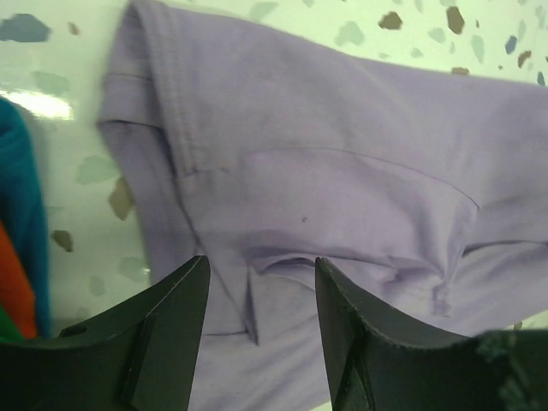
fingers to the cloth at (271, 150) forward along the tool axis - 0.077 meters.
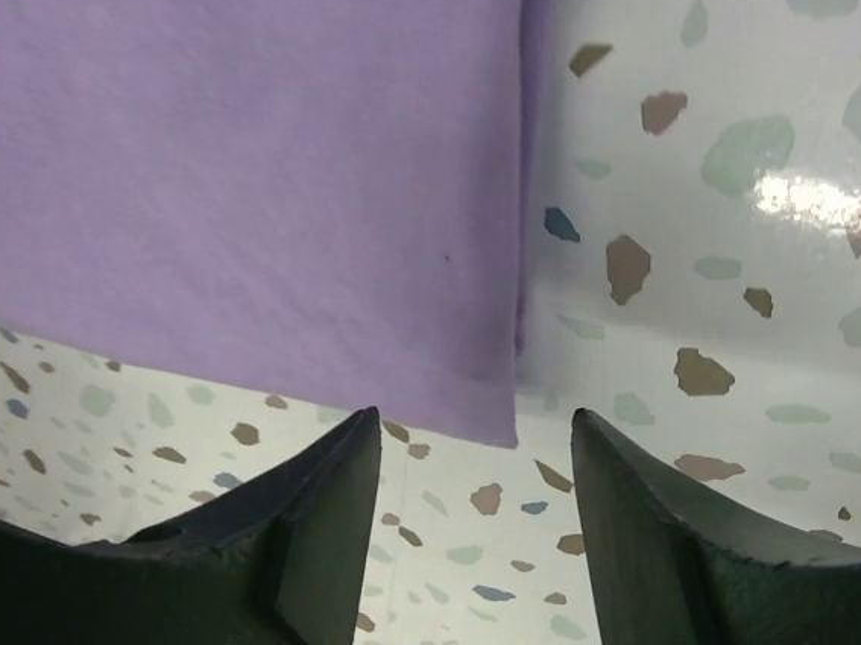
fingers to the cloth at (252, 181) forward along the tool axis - 0.068 meters.
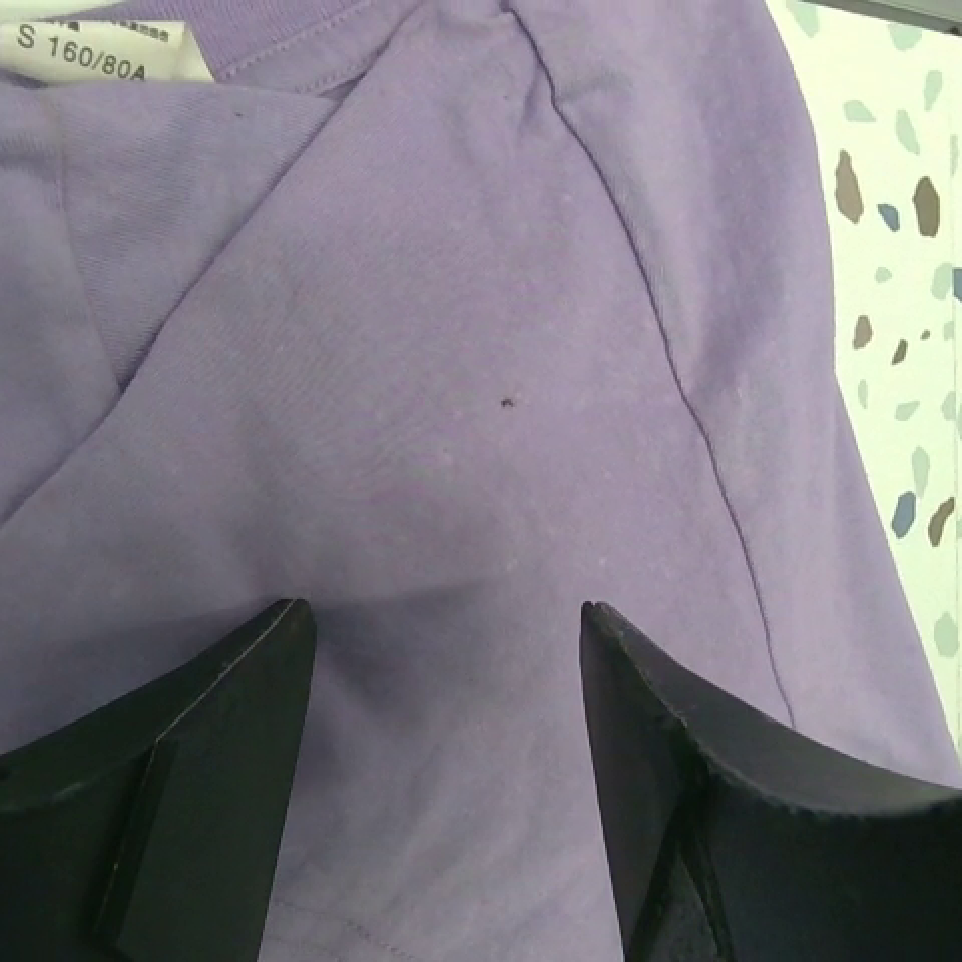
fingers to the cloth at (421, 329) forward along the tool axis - 0.045 meters.
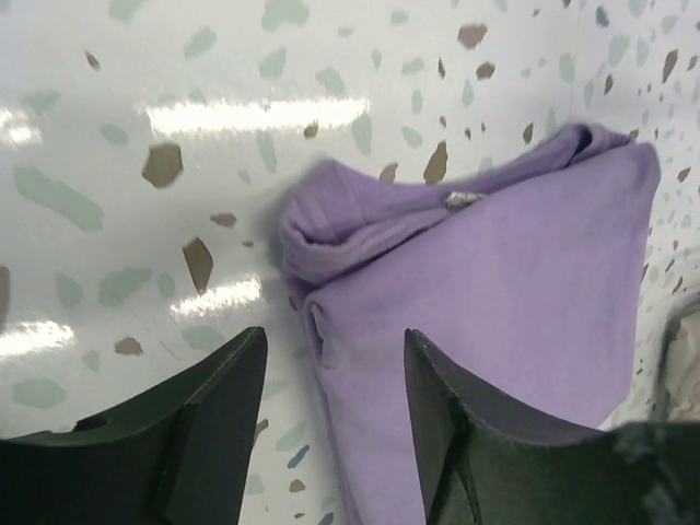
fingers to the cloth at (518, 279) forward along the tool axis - 0.085 meters.
